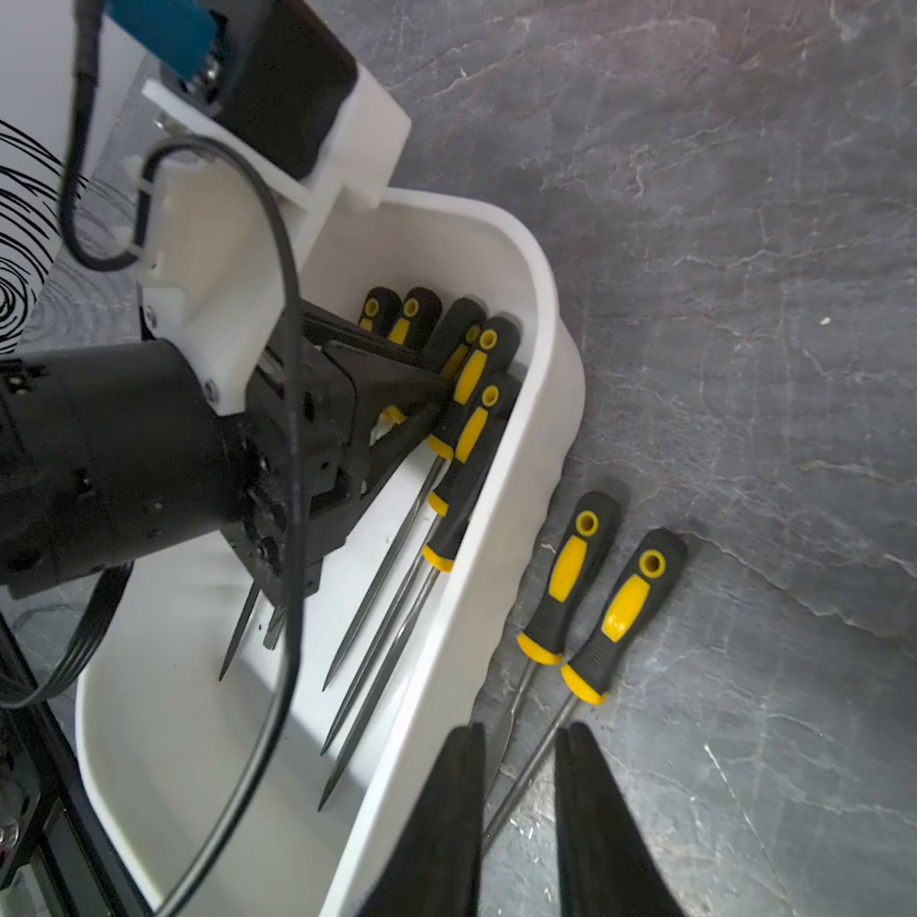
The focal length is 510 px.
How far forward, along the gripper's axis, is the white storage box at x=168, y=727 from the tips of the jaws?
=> About 8.3 centimeters.
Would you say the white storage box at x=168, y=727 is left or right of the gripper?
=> Looks like left.
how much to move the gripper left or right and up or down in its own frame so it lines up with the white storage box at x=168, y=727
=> Shift 14.9 centimeters to the left and 10.5 centimeters down.
